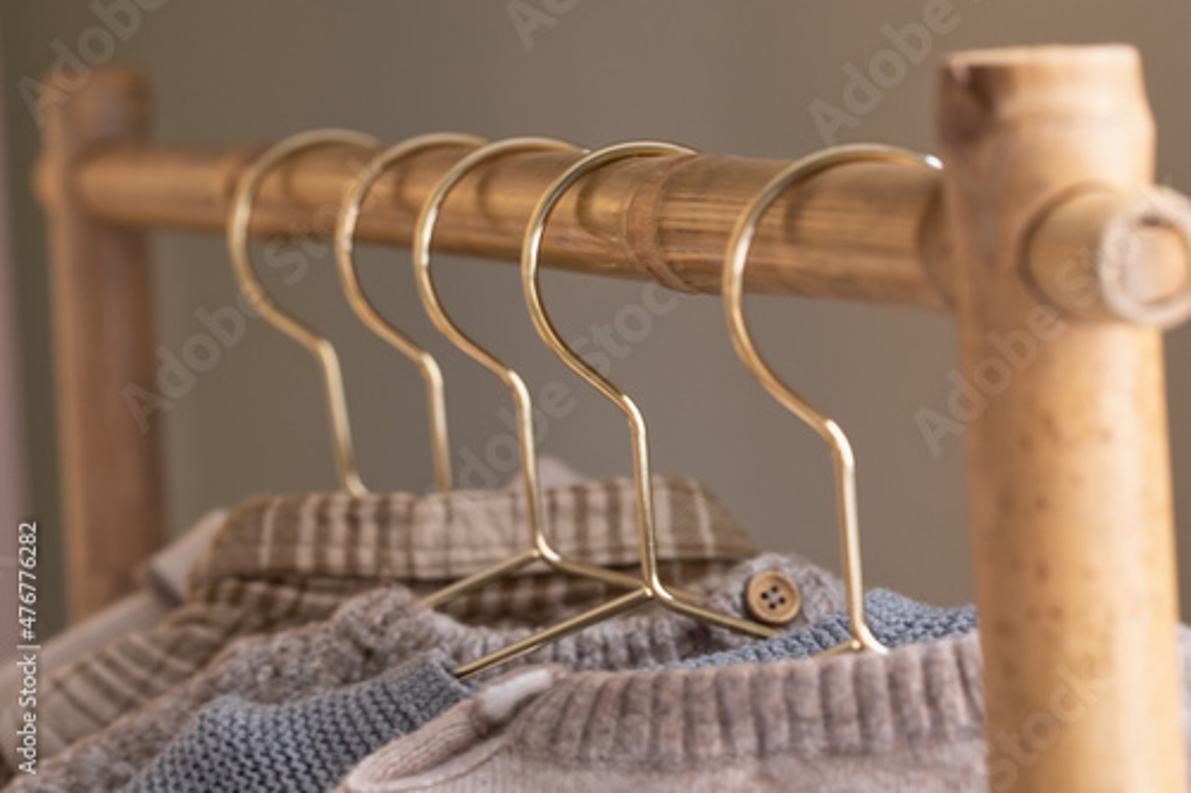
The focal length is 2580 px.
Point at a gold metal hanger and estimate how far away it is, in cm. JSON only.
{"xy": [637, 436], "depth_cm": 63.3}
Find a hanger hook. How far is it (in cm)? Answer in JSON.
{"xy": [794, 396], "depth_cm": 58.0}
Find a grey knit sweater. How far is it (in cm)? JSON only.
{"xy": [379, 706], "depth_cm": 64.7}
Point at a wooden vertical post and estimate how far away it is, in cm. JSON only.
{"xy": [1061, 434], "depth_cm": 48.7}
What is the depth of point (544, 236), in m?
0.663
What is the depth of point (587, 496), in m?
0.747
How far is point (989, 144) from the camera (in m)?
0.485
